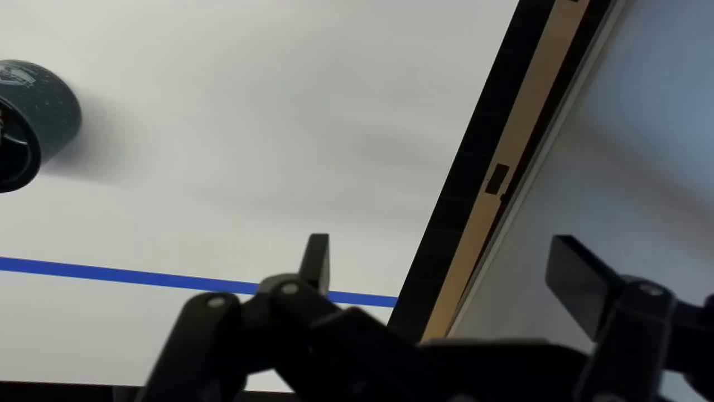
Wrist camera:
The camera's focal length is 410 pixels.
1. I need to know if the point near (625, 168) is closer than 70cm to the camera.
no
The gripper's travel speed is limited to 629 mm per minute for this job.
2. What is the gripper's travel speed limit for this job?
The travel speed limit is 629 mm per minute.
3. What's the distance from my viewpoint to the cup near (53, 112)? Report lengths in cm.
38.7cm
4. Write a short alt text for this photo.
A black gripper hovers over a white surface with a blue stripe and a dark green, mug-like object at the left edge.
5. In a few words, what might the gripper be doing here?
Moving above a white tabletop
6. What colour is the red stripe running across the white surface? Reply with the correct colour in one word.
Blue
